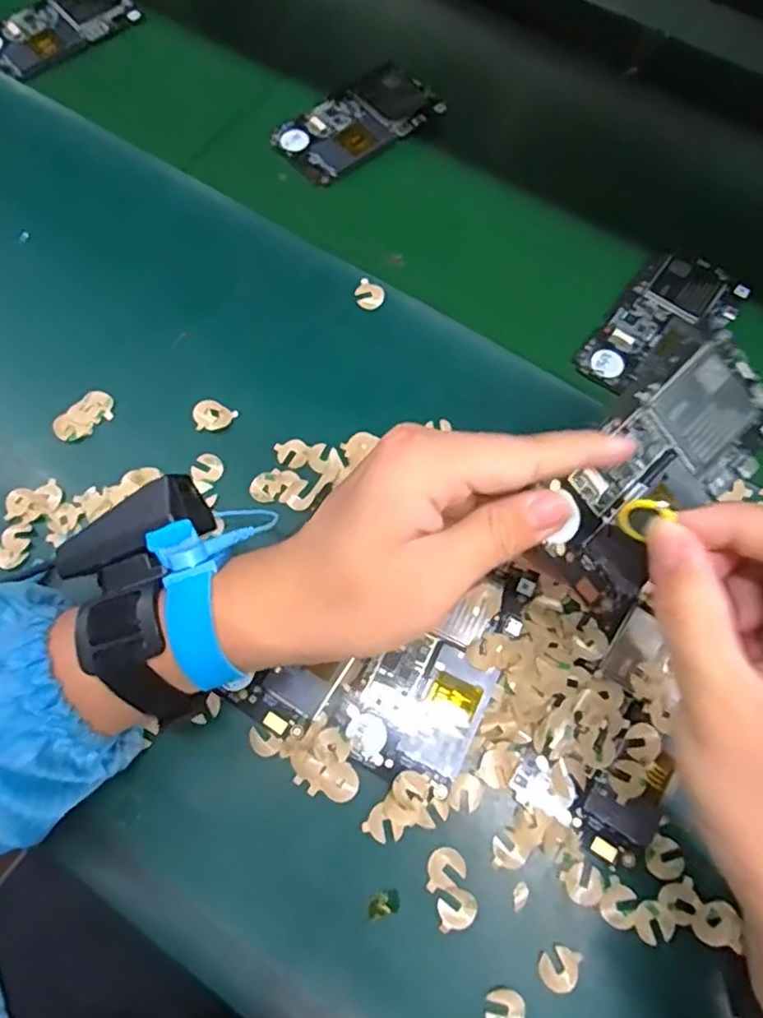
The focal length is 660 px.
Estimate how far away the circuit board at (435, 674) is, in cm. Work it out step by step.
Endpoints: (517, 568), (429, 775)
Actual span: about 11.4 cm
Apparent span = sqrt((517 - 429)^2 + (775 - 568)^2) = 225 px
Distance from the camera = focal length * actual span / apparent span = 660 * 11.4 / 225 = 33.4 cm
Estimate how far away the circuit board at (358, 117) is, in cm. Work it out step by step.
Endpoints: (291, 163), (424, 85)
Actual span: about 11.4 cm
Apparent span = sqrt((424 - 291)^2 + (163 - 85)^2) = 154 px
Distance from the camera = focal length * actual span / apparent span = 660 * 11.4 / 154 = 48.9 cm
